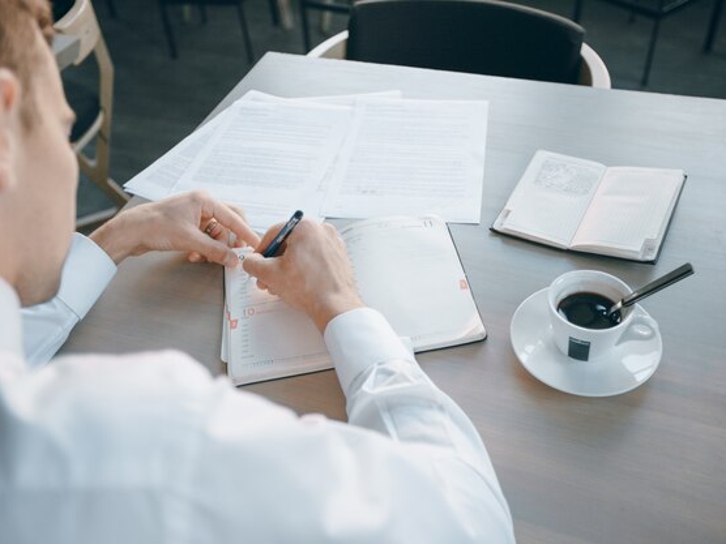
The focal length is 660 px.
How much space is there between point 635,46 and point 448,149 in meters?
2.32

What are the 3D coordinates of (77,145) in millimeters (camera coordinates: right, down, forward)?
(-724, -321, 1675)

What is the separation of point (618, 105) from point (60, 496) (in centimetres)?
106

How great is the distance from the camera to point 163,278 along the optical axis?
0.92 metres

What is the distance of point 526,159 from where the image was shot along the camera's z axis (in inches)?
41.4

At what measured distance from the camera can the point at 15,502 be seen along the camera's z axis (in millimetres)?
385

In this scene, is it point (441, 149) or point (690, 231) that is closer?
point (690, 231)

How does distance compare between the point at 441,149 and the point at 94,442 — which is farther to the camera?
the point at 441,149

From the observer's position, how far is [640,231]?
89cm

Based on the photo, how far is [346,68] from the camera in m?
1.29

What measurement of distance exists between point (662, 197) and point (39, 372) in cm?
83

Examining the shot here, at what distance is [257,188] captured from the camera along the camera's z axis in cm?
103

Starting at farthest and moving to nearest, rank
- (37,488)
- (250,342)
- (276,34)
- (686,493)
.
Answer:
(276,34), (250,342), (686,493), (37,488)

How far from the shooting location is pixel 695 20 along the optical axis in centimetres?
309

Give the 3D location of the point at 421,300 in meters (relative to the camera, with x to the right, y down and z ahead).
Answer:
(0.07, 0.04, 0.84)

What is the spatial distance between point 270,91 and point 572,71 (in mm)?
604

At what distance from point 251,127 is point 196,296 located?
1.28 feet

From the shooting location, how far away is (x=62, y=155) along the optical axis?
590mm

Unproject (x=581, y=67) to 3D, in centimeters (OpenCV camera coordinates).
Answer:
(44, -41, 134)

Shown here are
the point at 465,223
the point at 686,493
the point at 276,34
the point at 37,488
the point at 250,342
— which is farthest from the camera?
the point at 276,34

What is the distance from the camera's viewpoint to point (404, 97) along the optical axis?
1205 millimetres

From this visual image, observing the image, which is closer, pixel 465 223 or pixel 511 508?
pixel 511 508

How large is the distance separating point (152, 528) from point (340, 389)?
38 centimetres
